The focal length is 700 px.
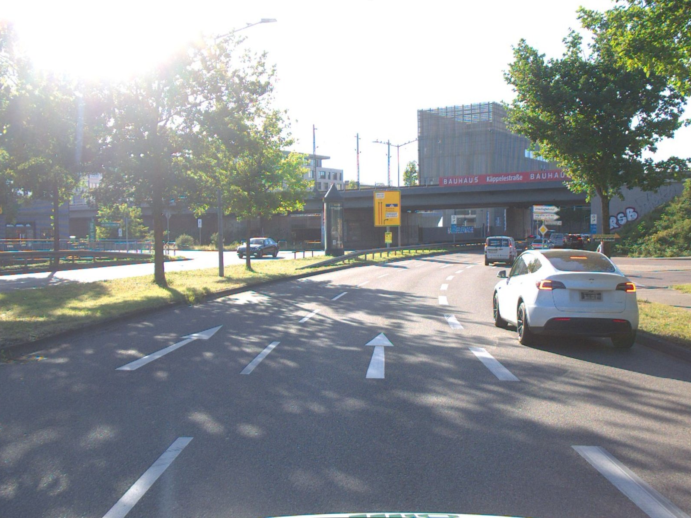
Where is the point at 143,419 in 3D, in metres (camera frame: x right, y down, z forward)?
(-1.86, 1.41, 6.50)

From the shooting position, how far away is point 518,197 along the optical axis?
74995mm

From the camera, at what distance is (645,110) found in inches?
723

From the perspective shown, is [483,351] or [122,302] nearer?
[483,351]

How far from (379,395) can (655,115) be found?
14.4 metres

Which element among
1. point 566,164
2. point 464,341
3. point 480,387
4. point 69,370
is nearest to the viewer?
point 480,387

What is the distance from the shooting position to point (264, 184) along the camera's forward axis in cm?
3256

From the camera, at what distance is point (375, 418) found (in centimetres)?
669

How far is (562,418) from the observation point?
667 cm

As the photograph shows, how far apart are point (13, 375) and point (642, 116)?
17.4 m

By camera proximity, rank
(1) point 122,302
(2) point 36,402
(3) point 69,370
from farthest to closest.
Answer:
1. (1) point 122,302
2. (3) point 69,370
3. (2) point 36,402

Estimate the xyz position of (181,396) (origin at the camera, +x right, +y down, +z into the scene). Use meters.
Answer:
(-1.75, 1.40, 7.53)

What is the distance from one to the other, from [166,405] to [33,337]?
14.8 feet

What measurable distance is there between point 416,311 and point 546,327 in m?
7.23

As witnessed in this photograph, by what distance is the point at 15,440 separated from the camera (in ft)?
18.9

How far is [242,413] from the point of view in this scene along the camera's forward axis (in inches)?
269

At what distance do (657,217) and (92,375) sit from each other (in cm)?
5871

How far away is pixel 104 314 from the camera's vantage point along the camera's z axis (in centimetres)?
1402

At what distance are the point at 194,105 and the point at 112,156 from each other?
15.3ft

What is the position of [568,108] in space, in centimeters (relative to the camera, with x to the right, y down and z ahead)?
(612, -392, 1892)

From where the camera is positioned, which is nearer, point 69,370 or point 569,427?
point 569,427

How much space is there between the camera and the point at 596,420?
21.8 feet

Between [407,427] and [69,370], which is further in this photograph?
[69,370]
